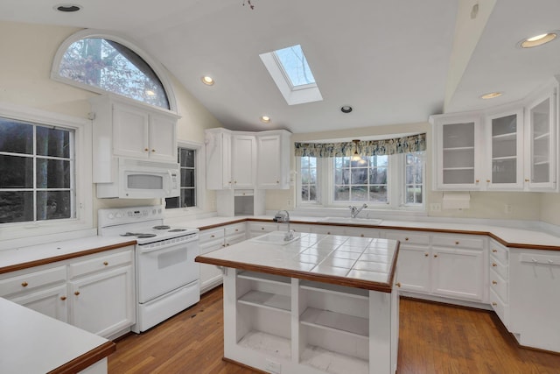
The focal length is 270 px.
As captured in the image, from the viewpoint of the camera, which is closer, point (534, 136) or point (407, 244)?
point (534, 136)

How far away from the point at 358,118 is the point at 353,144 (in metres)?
0.48

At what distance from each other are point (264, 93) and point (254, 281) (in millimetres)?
2484

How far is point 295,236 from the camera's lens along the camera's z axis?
2531 mm

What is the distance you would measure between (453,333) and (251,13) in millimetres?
3558

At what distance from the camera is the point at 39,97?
2.37 m

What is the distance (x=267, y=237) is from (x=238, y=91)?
216cm

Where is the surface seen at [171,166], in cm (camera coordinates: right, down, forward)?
(-131, -24, 330)

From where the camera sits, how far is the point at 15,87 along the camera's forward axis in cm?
222

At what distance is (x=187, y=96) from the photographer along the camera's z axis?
12.9ft

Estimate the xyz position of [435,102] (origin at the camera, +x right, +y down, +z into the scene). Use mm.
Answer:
(1900, -1027, 3340)

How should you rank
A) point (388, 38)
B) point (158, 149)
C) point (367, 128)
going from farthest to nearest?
point (367, 128), point (158, 149), point (388, 38)

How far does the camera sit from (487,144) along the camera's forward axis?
10.2ft

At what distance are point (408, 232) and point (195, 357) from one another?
2.56 metres

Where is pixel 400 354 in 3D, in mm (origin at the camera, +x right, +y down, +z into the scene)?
(990, 1375, 2246)

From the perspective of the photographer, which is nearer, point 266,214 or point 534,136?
point 534,136

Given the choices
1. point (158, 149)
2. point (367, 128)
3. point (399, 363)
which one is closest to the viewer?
point (399, 363)

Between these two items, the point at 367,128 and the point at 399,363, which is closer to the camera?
the point at 399,363

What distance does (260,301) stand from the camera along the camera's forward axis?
80.7 inches

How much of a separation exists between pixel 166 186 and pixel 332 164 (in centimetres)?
263

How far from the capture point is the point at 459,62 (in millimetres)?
2301

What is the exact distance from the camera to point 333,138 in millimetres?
4293

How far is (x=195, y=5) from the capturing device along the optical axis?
246 cm
